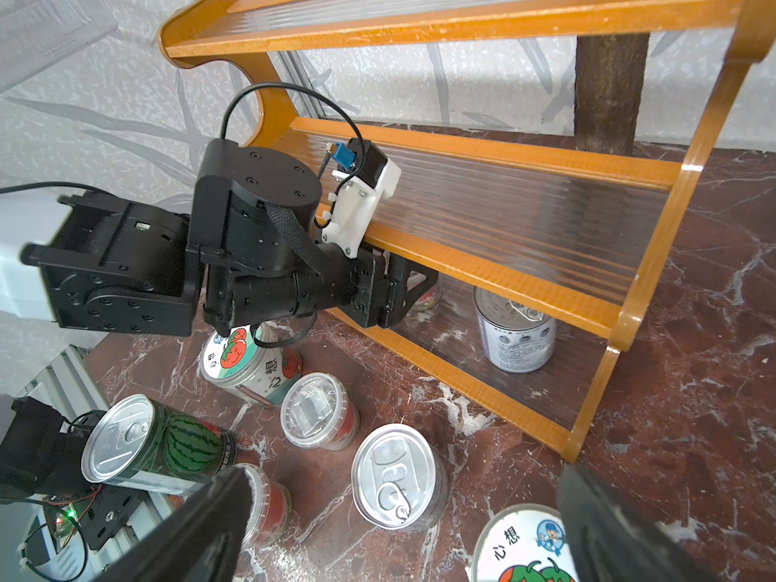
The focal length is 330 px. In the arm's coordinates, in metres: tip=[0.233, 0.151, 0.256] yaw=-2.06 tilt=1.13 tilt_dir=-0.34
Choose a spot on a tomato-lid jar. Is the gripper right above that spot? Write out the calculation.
Tomato-lid jar: pixel (522, 546)
Spot straight below the gripper: (489, 534)
Gap right in the image ~ 0.027 m
Gap up in the image ~ -0.010 m
Image right, in the arm's axes = (cos(yaw), sin(yaw)) = (cos(-2.06), sin(-2.06)) = (-0.470, -0.883)
Image up, in the arm's axes = (-sin(yaw), cos(yaw)) = (0.883, -0.470)
Move = gap right * image right + gap up * image up = 0.027 * (-0.470, -0.883) + (-0.010) * (0.883, -0.470) = (-0.022, -0.019) m
New position = tip + move = (0.233, 0.151) + (-0.022, -0.019) = (0.211, 0.132) m
Distance to move = sqrt((-0.022)**2 + (-0.019)**2) = 0.029 m
Lined up (within 0.02 m)? 0.029 >= 0.02, so no
